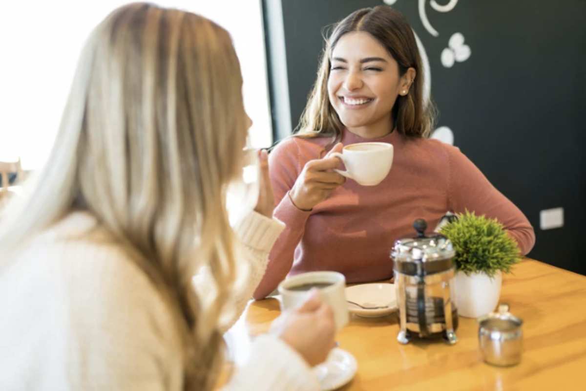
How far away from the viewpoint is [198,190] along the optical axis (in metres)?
0.80

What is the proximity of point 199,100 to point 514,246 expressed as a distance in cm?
78

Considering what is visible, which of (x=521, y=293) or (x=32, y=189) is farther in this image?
(x=521, y=293)

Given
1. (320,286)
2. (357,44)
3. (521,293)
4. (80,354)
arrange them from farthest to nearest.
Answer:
(357,44) > (521,293) > (320,286) > (80,354)

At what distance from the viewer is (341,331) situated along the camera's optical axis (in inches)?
48.1

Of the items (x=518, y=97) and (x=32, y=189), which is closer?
(x=32, y=189)

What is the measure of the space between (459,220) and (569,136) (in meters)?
2.39

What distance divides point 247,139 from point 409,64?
892 millimetres

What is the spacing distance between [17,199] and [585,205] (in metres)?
3.26

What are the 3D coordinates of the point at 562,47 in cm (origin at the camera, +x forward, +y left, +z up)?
(320, -147, 80)

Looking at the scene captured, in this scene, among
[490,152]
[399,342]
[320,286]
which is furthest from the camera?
[490,152]

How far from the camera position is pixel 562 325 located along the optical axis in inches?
45.8

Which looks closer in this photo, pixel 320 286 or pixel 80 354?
pixel 80 354

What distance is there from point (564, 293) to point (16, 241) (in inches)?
44.9

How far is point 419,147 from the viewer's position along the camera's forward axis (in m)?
1.79

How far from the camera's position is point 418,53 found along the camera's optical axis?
70.5 inches

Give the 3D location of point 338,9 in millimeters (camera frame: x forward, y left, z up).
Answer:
(2645, -205, 836)

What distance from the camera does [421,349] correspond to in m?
1.11

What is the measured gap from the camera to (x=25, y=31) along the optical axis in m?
2.40

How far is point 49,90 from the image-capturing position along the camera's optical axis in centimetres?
247

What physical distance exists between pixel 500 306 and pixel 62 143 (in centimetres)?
79

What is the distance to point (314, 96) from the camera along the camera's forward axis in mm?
1857

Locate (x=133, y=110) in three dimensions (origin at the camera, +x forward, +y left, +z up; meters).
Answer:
(0.76, 0.21, 0.11)
